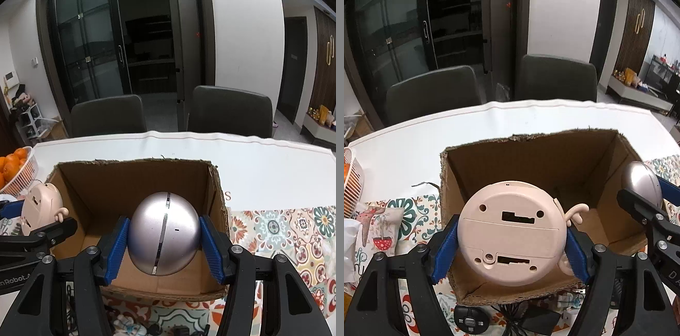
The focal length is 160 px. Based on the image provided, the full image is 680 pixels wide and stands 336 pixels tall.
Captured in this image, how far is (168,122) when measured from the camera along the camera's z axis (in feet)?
6.79

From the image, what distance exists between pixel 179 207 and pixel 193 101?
2.050ft

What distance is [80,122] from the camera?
614mm

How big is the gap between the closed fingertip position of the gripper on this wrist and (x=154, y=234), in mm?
37

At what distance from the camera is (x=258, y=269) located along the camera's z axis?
5.9 cm

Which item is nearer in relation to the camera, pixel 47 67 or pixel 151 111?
pixel 47 67

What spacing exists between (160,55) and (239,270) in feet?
11.41

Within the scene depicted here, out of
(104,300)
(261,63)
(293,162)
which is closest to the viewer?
(104,300)

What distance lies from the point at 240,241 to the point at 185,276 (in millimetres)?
119

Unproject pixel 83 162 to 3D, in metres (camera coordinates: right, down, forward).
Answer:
(-0.119, -0.010, 0.201)

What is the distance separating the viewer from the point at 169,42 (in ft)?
7.96

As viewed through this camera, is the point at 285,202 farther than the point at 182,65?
No

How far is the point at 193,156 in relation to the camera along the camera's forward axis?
432 mm

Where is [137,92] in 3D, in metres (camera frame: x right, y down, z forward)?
(-0.630, -1.593, 3.022)

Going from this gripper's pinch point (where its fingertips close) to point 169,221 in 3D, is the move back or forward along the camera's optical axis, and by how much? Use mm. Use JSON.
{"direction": "back", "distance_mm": 32}

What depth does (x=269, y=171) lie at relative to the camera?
36.9 cm

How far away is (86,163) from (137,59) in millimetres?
3284

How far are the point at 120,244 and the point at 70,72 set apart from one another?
1762mm

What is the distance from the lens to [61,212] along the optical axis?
0.364ft

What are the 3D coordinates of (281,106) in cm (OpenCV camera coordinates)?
(230.1, -127.2, 243.9)

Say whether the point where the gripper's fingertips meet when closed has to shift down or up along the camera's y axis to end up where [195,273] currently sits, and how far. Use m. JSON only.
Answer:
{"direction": "down", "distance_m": 0.122}

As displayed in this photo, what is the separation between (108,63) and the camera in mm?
1131

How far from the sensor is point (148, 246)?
0.09 meters

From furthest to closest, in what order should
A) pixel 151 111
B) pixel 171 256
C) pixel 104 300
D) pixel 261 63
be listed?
pixel 151 111, pixel 261 63, pixel 104 300, pixel 171 256

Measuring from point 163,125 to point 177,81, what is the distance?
28.65 inches

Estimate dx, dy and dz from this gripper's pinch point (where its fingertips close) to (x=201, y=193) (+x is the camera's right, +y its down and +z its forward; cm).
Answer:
(4.9, -1.0, 8.9)
